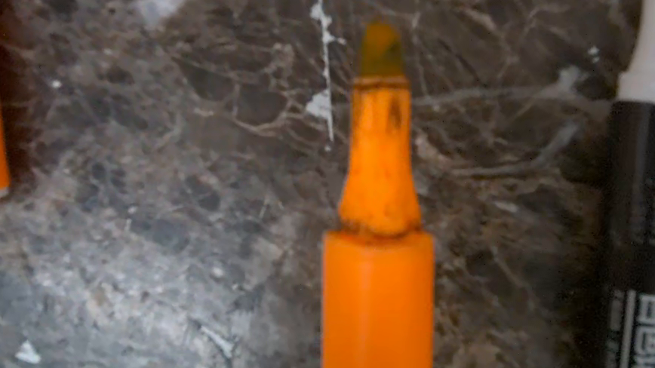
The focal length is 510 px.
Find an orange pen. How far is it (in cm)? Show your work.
Pixel: (379, 249)
Edges: (323, 318), (432, 320)
Apparent span = sqrt((432 - 323)**2 + (320 - 318)**2) = 109 px
Actual span ~ 1.5 cm
Depth = focal length * actual span / apparent span = 510 * 1.5 / 109 = 7.0 cm
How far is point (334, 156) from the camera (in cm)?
10.1
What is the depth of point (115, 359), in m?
0.107
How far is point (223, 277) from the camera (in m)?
0.104
